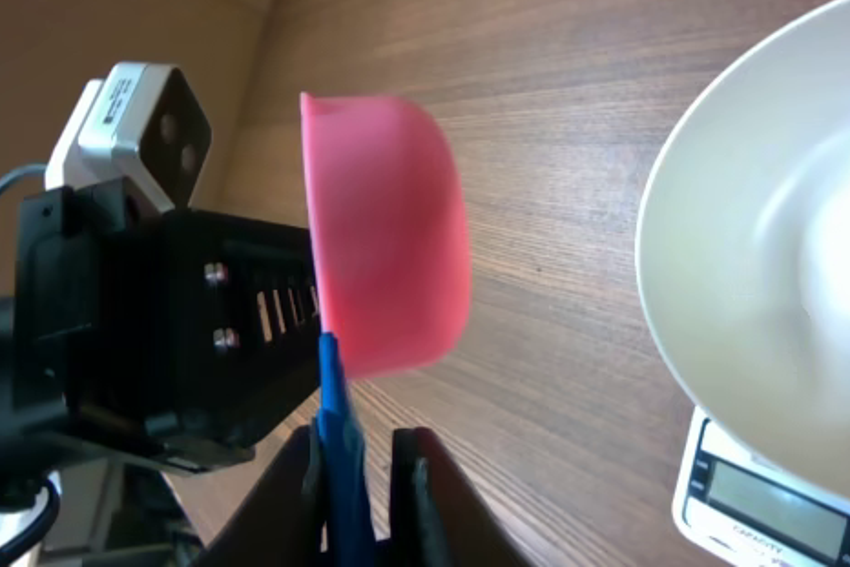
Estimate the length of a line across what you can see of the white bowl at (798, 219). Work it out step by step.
Real span: about 15.5 cm
Edges: (797, 20), (797, 474)
Span in the image = 474 - 20 = 454 px
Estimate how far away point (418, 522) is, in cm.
6.9
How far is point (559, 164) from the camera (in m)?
0.402
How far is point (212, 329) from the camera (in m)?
0.161
